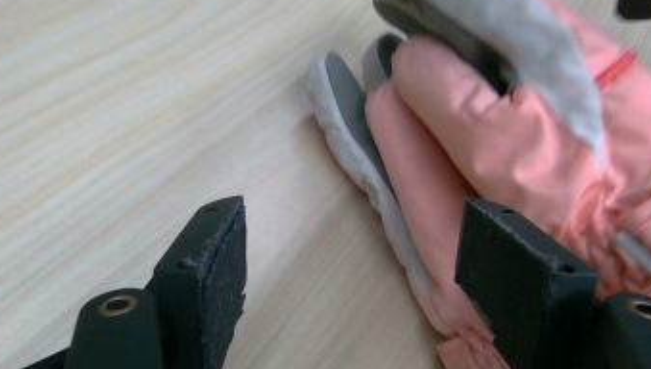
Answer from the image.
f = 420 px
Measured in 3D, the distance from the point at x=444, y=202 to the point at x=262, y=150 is 8.9 centimetres.
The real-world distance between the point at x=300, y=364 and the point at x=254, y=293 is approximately 3.3 centimetres.
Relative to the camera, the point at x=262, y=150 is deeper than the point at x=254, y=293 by 3.6 centimetres.
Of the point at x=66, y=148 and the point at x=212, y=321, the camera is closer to the point at x=212, y=321.
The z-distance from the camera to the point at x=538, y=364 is 7.4 centimetres.
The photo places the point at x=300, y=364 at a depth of 15.9 centimetres.
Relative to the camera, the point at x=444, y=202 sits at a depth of 17.6 centimetres.
